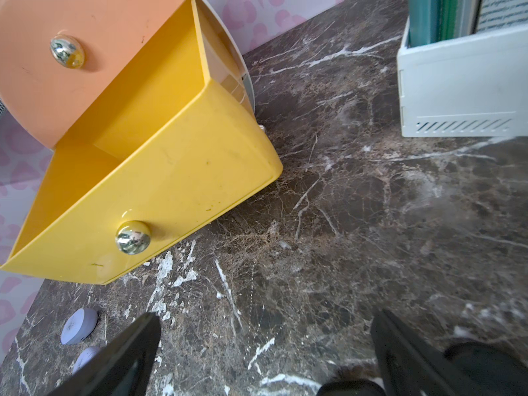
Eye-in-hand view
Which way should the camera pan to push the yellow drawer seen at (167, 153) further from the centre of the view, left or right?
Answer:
right
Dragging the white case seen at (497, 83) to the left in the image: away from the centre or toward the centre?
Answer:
toward the centre
